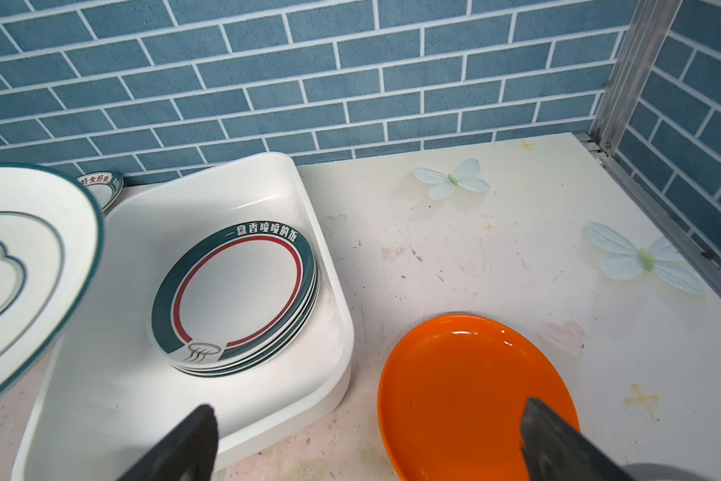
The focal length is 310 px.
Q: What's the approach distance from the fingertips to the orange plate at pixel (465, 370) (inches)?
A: 5.4 inches
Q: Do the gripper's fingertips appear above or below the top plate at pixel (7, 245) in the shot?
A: Below
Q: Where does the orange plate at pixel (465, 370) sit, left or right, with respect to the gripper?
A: Right
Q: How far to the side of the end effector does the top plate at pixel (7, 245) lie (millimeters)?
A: 228 millimeters left
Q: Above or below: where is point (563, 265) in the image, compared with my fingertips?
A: Above
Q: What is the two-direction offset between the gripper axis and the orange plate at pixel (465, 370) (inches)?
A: 3.7 inches right / 5.4 inches down
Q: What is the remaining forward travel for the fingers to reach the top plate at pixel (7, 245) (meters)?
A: 0.119 meters
